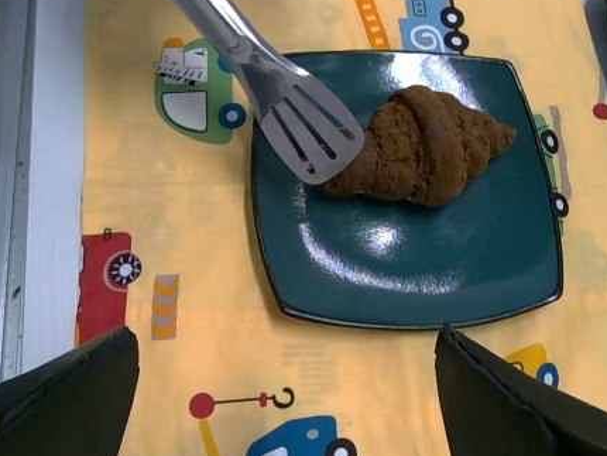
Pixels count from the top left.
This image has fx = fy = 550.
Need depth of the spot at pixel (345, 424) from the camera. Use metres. 0.298 m
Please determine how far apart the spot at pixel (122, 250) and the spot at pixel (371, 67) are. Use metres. 0.195 m
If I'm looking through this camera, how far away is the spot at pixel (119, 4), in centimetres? 39.5 cm
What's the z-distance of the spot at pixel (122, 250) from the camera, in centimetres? 32.6 cm
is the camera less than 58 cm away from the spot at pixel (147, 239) yep
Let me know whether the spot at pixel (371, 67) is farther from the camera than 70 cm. nope
